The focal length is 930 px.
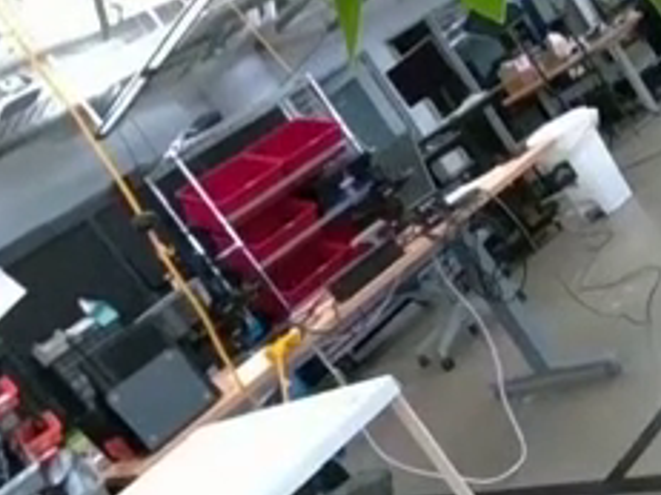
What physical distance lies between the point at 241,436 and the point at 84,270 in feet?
12.89

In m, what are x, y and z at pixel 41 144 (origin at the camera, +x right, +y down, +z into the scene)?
(-1.322, -0.463, 4.576)

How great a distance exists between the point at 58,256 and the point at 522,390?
7.421ft

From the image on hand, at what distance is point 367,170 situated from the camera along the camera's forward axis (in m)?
3.77

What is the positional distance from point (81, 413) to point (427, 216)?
4.487 ft

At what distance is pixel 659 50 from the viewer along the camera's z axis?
5167 mm

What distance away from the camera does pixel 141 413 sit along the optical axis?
2537 mm

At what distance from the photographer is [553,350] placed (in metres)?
3.53

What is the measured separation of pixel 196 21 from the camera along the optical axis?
15.848 ft

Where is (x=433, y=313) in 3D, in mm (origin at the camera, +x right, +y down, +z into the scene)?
(465, 295, 4079)

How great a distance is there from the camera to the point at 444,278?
11.951ft

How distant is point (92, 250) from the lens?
446.9 cm

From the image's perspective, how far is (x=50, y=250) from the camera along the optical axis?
4.43m

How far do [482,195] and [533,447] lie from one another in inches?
35.08

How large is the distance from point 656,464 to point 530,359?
3.325 feet

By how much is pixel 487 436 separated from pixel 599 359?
1.563 feet

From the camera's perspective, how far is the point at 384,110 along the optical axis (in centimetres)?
463.3

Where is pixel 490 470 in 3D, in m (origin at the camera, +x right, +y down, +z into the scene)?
(0.520, 0.720, 2.904)
